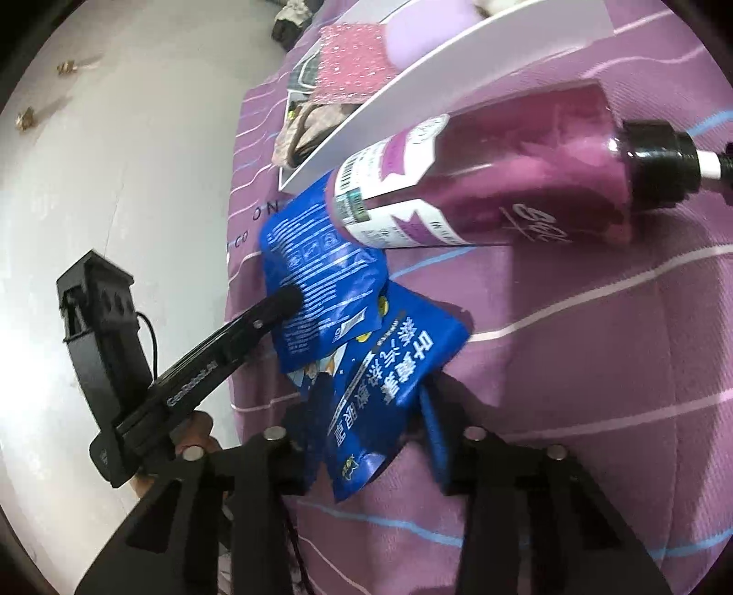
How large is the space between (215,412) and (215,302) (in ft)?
0.627

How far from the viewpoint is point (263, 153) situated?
30.2cm

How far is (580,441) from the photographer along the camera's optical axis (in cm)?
6.9

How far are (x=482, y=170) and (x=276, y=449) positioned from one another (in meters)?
0.109

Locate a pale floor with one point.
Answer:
(128, 137)

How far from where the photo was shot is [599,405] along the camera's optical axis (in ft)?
0.218

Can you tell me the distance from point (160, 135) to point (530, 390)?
0.659 metres

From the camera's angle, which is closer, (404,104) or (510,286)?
(510,286)

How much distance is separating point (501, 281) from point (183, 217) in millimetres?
515

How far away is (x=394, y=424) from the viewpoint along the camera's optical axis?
0.114 metres

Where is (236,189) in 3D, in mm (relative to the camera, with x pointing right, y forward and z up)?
(-183, 322, 159)

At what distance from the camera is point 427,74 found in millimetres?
112

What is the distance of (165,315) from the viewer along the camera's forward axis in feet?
1.234

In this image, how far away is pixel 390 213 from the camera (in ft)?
0.385

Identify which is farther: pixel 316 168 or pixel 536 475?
pixel 316 168

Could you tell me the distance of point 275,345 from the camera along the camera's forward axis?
0.197 m

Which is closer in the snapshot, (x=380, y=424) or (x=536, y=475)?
(x=536, y=475)

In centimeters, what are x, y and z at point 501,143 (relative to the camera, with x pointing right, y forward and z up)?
(4.0, 7.0, 5.1)
